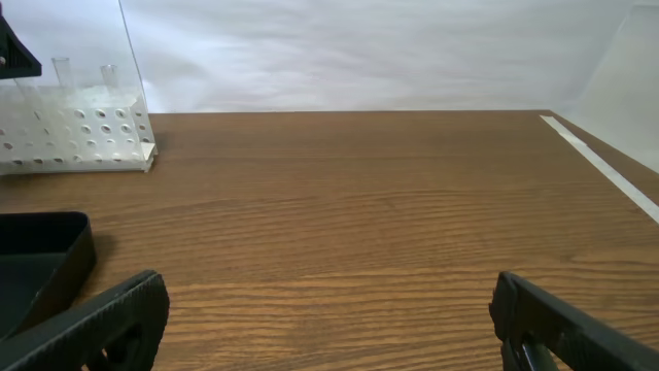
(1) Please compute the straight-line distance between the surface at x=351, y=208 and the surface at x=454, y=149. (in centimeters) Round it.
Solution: The distance is about 23 cm.
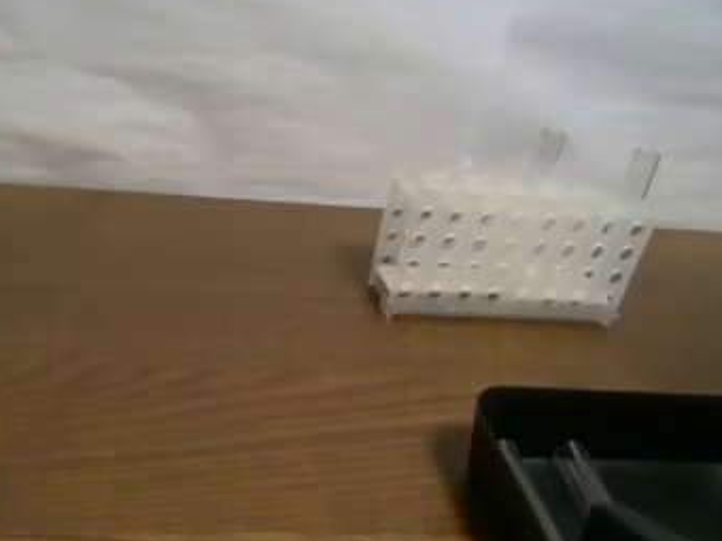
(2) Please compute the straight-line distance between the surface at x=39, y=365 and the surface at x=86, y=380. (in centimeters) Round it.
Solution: The distance is about 3 cm.
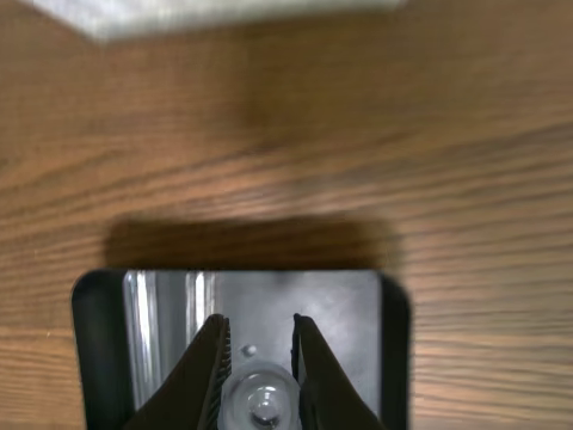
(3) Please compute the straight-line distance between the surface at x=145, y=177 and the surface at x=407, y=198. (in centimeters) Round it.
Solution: The distance is about 16 cm.
